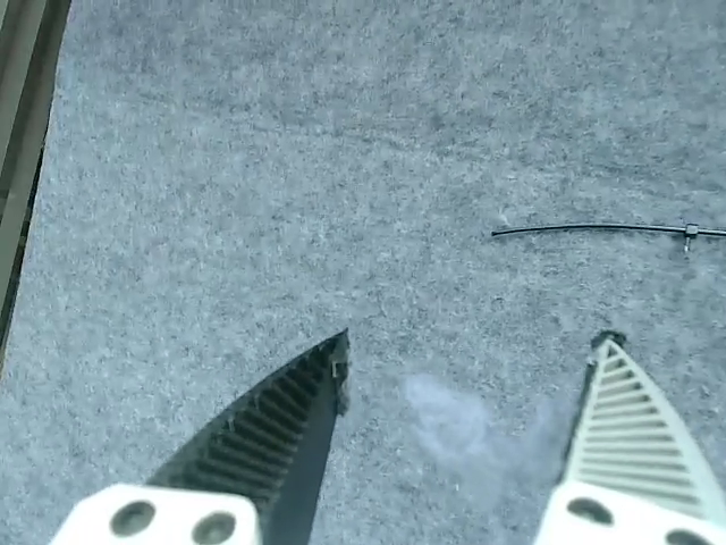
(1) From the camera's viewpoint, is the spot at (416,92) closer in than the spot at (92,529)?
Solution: No.
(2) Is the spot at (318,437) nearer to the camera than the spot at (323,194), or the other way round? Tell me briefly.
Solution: The spot at (318,437) is closest.
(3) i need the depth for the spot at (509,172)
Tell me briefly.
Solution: 0.227 m.
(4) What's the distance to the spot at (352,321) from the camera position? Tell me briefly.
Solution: Approximately 0.253 m.
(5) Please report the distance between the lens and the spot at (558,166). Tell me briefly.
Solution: Depth: 0.219 m.
